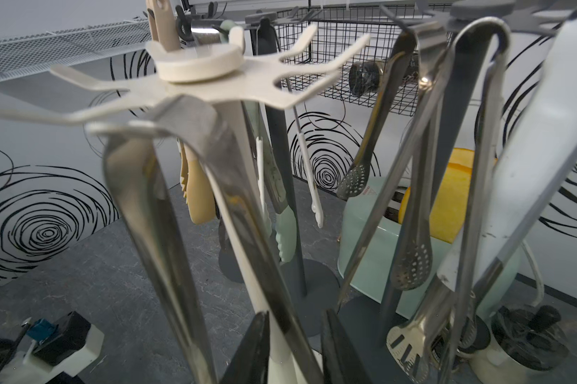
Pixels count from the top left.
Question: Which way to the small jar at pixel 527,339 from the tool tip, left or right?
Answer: Right.

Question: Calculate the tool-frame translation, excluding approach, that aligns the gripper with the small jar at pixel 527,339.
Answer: Right: 0.258 metres, down: 0.174 metres.

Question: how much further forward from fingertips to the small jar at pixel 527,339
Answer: 0.107 metres.

